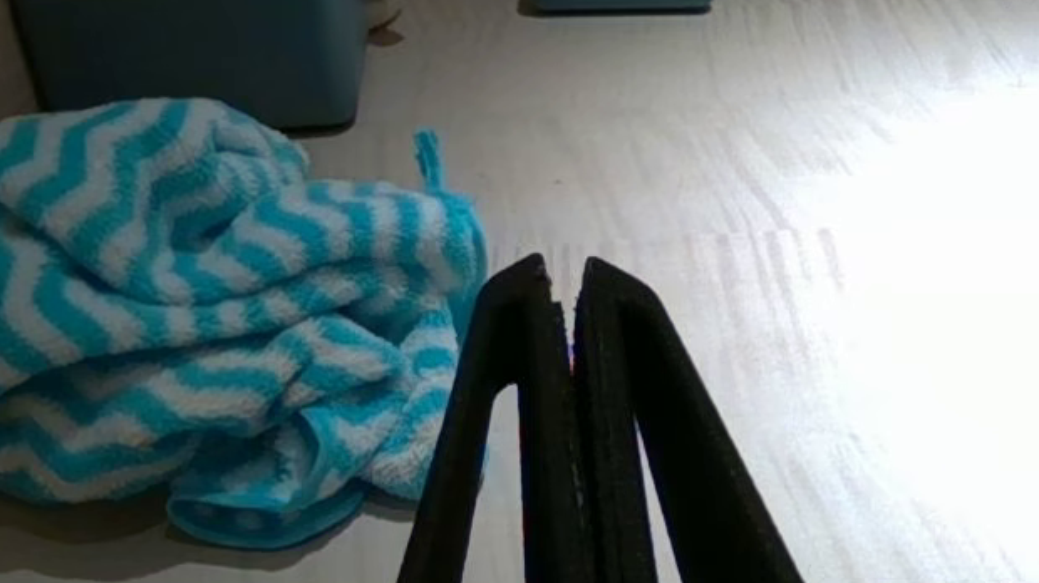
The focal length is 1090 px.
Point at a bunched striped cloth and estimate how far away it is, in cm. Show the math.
Location: (143, 305)
Edges: (137, 495), (177, 100)
Size in pixels = sqrt((177 - 137)^2 + (495 - 100)^2) = 397 px
Real size ≈ 12.5 cm
Distance from the camera = focal length * real size / size in pixels = 1090 * 12.5 / 397 = 34.3 cm
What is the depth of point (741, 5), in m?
0.680
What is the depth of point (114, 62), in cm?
53.4
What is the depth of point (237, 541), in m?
0.342
